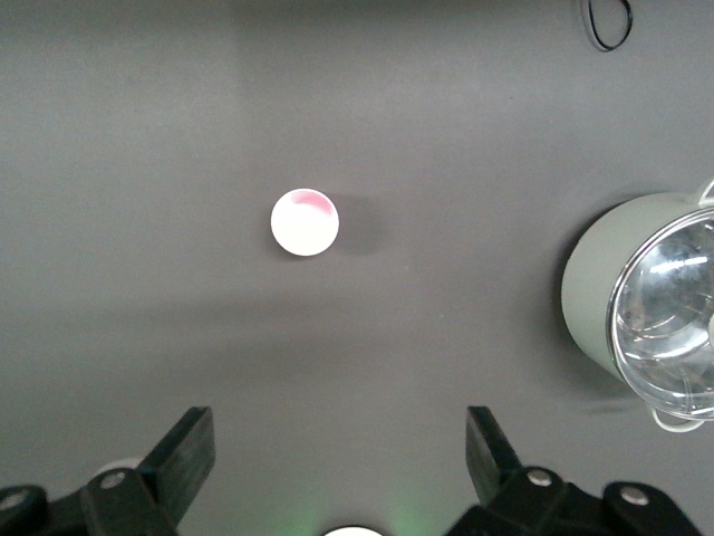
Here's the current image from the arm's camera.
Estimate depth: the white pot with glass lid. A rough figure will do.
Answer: about 55 cm
